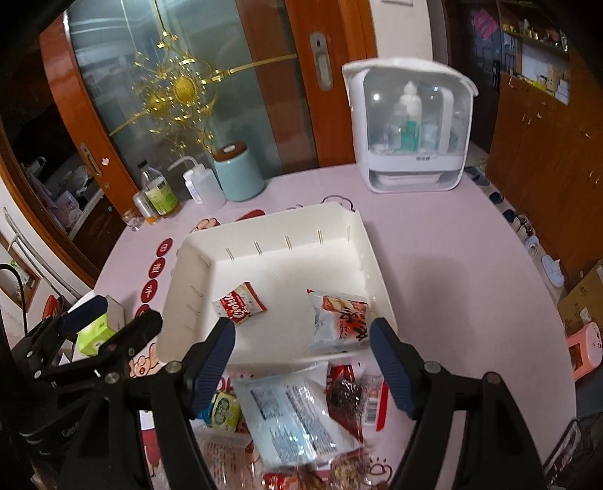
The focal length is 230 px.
Tell me the distance from the viewpoint to pixel <215, 354>. Answer in centimeters. Use a full sentence.
Answer:
The z-distance from the camera to pixel <215, 354> is 8.8 cm.
Tell me the distance from the viewpoint to pixel <415, 170>. Answer in centimeters. Use a full sentence.
Answer:
The z-distance from the camera to pixel <415, 170> is 41.3 cm.
Tell me the distance from the viewpoint to pixel <359, 111>. Answer in centimeters. Use a full sentence.
Answer:
The z-distance from the camera to pixel <359, 111> is 35.6 cm.
Tell me the distance from the viewpoint to pixel <437, 371>. Answer in centimeters. Use a full sentence.
Answer:
The z-distance from the camera to pixel <437, 371> is 6.9 cm.
Tell me the distance from the viewpoint to pixel <416, 191>. Answer in centimeters. Use a full sentence.
Answer:
The z-distance from the camera to pixel <416, 191> is 48.0 cm.
Tell me the distance from the viewpoint to pixel <462, 124>. Answer in centimeters. Use a full sentence.
Answer:
The z-distance from the camera to pixel <462, 124> is 32.3 cm.
Work out how far pixel <416, 191> is from pixel <215, 354>. Answer in centimeters. Use a full sentence.
Answer:
Between pixel <416, 191> and pixel <215, 354>, the distance is 53.6 cm.
camera to pixel <404, 236> distance pls
Answer in centimeters. Use a full sentence.
Answer:
The distance between the lens and pixel <404, 236> is 40.9 cm.
